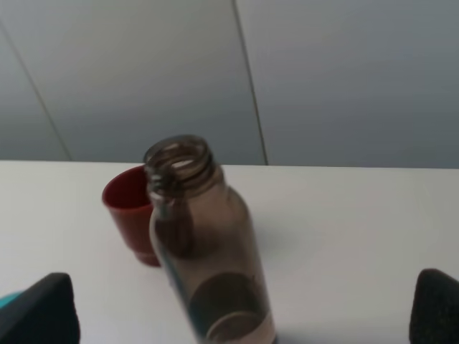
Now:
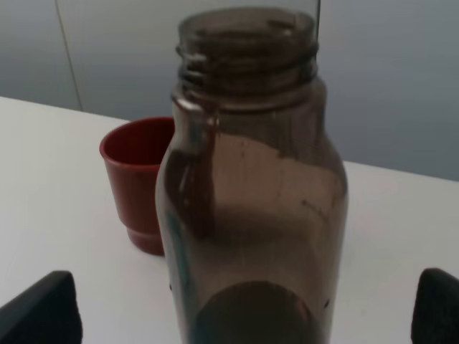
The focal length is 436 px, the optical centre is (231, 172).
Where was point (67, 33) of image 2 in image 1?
[45, 97]
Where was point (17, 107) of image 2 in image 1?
[18, 169]
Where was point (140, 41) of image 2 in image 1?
[109, 93]
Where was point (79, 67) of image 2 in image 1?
[60, 122]
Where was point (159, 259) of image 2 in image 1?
[161, 269]
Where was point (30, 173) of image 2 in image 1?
[46, 224]
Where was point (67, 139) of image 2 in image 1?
[68, 189]
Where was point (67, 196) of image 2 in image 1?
[80, 237]
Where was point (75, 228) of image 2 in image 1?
[93, 259]
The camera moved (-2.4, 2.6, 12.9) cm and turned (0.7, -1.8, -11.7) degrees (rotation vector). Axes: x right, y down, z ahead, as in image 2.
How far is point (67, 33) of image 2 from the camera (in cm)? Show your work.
In image 1: (45, 97)
Lens distortion: small
With the camera's turn undone = (45, 97) rotated by (-0.7, 1.8, 11.7) degrees = (79, 69)
Parallax in y = 69 - 33 = 36 px
Pixels from centre = 69 - 172 = -103 px
Depth = (focal length * move down - pixels from centre * move ahead) / parallax = (436 * 2.6 - (-103) * 12.9) / 36 = (1133.6 - (-1328.7)) / 36 = 2462.3 / 36 = 68.4 cm
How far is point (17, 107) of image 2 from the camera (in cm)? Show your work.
In image 1: (18, 169)
Lens distortion: small
With the camera's turn undone = (18, 169) rotated by (-0.7, 1.8, 11.7) degrees = (39, 133)
Parallax in y = 133 - 107 = 26 px
Pixels from centre = 133 - 172 = -39 px
Depth = (focal length * move down - pixels from centre * move ahead) / parallax = (436 * 2.6 - (-39) * 12.9) / 26 = (1133.6 - (-503.1)) / 26 = 1636.7 / 26 = 63.0 cm
